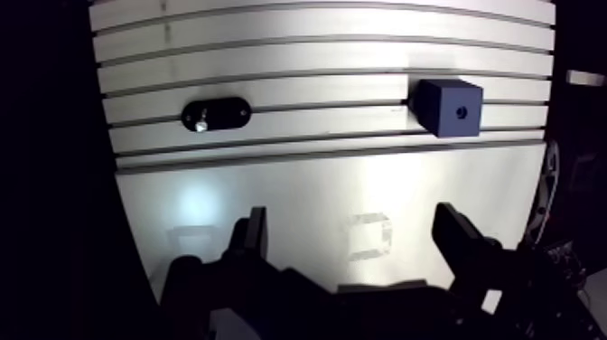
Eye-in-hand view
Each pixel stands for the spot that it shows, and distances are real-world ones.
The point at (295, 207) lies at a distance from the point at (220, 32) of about 29.7 cm.
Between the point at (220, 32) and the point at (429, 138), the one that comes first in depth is the point at (220, 32).
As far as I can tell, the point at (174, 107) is 49.3 cm from the camera.
